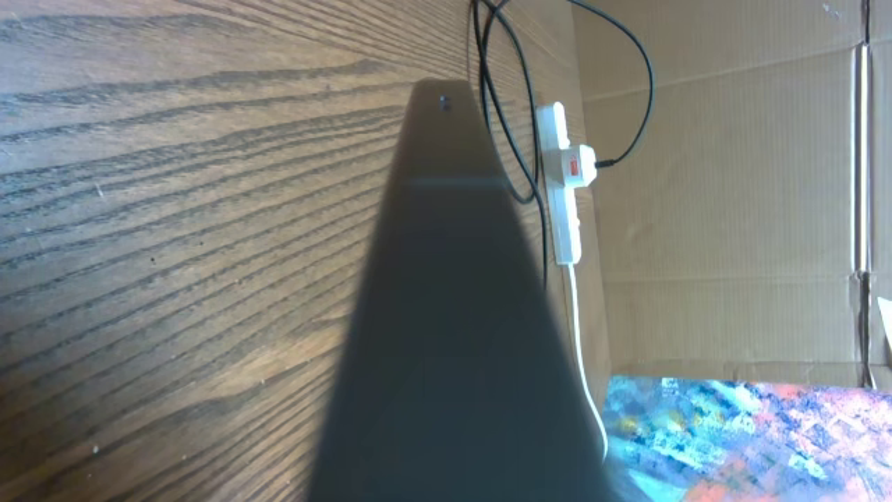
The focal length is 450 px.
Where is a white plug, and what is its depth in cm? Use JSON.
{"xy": [572, 173], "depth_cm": 54.7}
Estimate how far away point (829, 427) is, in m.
0.88
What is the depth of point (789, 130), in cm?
77.6
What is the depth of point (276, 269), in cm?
17.7
